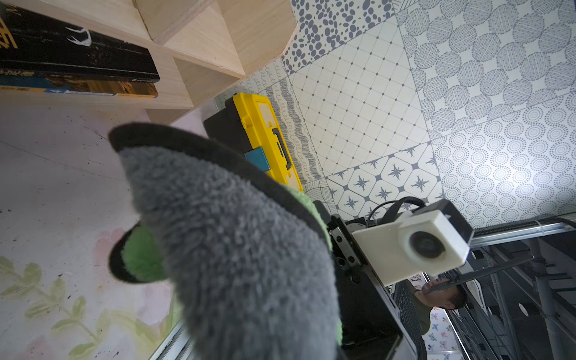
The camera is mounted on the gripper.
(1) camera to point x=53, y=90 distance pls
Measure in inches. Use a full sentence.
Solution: Relative to the camera, point x=53, y=90 sits at a depth of 8 inches.
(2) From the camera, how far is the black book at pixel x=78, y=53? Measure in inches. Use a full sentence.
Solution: The depth of the black book at pixel x=78, y=53 is 9 inches.
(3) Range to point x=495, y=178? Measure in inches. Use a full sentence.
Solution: Measured from the camera, point x=495, y=178 is 23 inches away.
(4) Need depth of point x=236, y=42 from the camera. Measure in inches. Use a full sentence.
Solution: In this image, the depth of point x=236, y=42 is roughly 14 inches.
